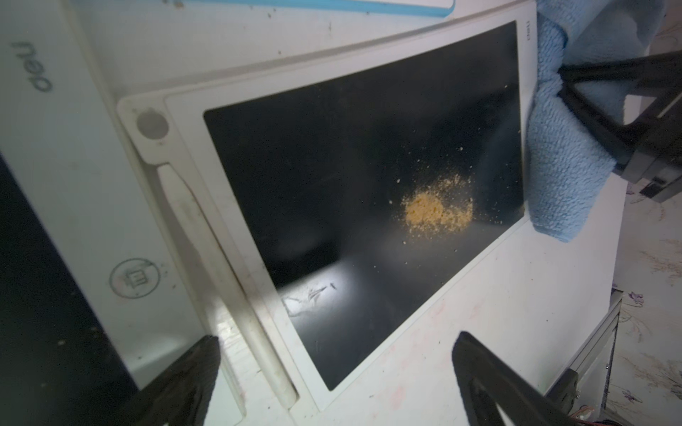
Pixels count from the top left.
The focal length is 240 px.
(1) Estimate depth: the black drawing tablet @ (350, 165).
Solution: 0.119 m
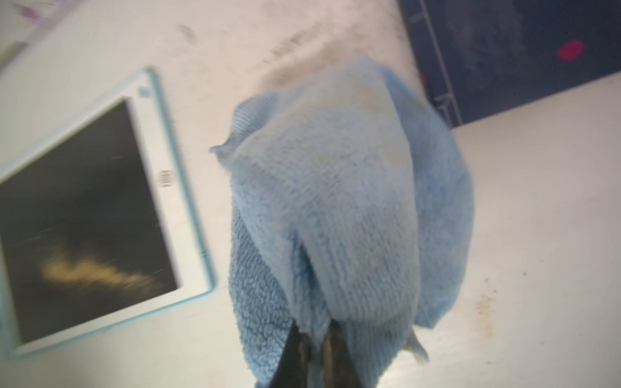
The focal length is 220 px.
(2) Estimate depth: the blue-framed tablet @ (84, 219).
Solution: 0.212 m
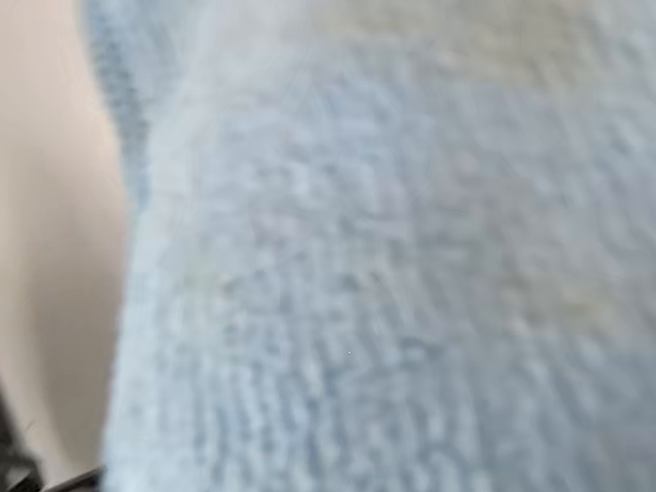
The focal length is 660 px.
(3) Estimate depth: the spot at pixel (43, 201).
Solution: 0.280 m
